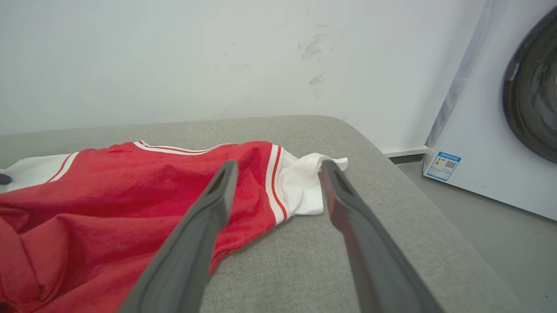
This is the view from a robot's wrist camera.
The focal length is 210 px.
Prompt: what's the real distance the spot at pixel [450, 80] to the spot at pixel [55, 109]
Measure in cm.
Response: roughly 124.6 centimetres

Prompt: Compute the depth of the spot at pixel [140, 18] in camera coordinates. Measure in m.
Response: roughly 0.485 metres

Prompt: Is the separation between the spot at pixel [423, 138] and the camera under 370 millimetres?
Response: nope

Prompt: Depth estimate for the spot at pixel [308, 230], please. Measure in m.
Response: roughly 0.223 metres

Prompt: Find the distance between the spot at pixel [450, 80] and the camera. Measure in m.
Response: roughly 0.751 metres

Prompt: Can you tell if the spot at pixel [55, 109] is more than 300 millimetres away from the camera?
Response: yep

